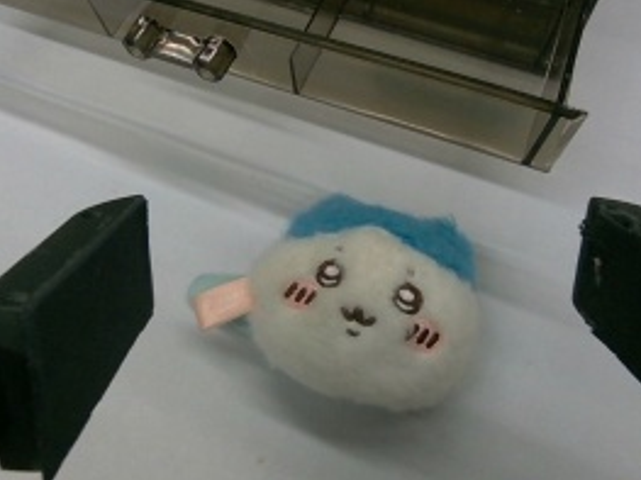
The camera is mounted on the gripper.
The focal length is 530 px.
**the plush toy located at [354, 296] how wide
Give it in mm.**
63

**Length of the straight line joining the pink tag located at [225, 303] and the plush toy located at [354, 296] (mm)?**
38

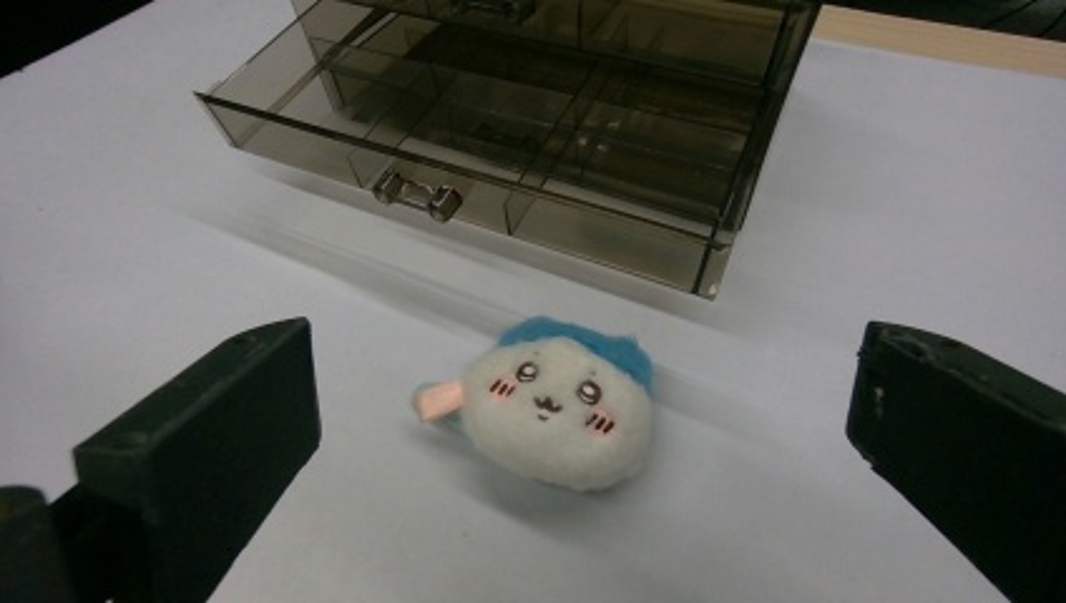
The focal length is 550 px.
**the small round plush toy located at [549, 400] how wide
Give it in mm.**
64

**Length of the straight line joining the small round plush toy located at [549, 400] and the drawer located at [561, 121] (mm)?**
133

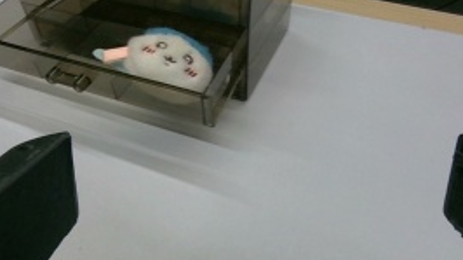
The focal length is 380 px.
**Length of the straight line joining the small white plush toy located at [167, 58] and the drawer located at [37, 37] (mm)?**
171

